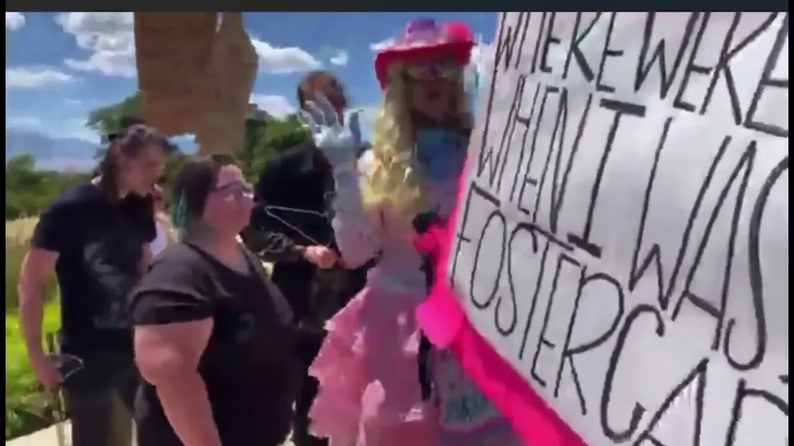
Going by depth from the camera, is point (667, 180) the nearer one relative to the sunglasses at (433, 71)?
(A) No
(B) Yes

B

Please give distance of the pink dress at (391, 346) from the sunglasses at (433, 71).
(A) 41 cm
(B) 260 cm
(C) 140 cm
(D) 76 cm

D

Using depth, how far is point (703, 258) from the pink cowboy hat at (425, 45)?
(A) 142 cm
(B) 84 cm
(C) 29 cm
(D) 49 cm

A

